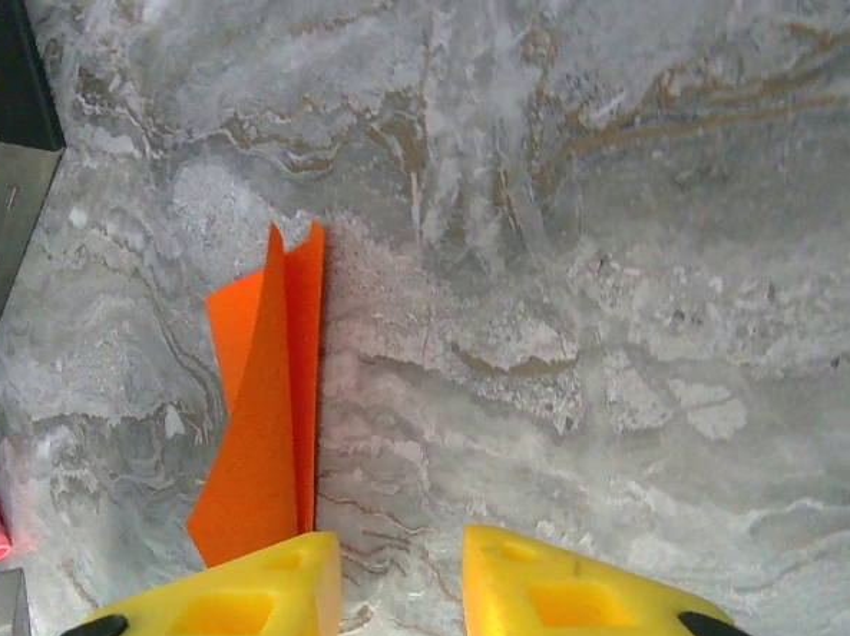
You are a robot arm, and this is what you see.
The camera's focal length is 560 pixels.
In the photo, the orange paper located at (255,504) is found to the left of the gripper.
Looking down the gripper's axis, the fingertips are behind the orange paper located at (255,504) by 8.4 centimetres.
